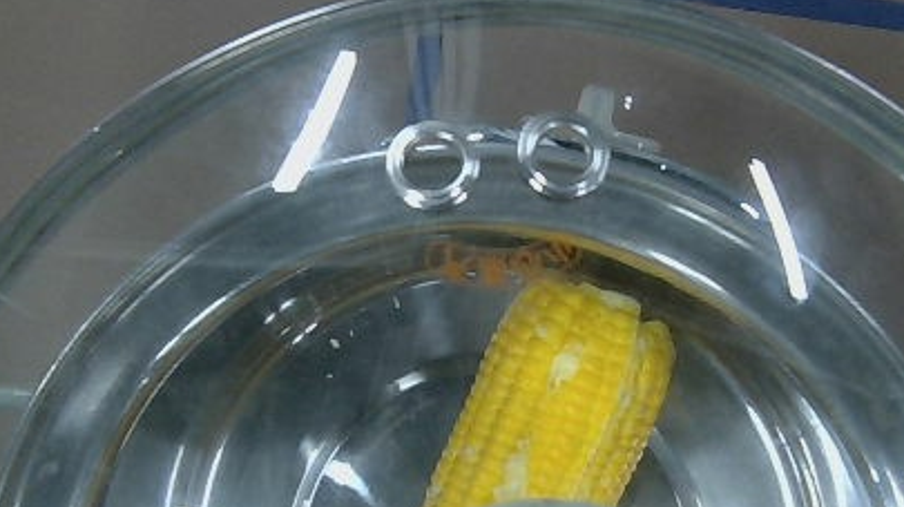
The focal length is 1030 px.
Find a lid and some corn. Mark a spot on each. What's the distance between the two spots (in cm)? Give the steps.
Lid: pixel (166, 367), depth ≈ 23.2 cm
Corn: pixel (554, 396), depth ≈ 26.6 cm
Difference across the image ≈ 9.0 cm
Depth difference = 26.6 − 23.2 = 3.4 cm
Distance = √(difference across the image² + depth difference²) = √(9.0² + 3.4²) = 9.6 cm
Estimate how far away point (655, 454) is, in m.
0.288
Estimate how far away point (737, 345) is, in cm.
25.3
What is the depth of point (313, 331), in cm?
25.6
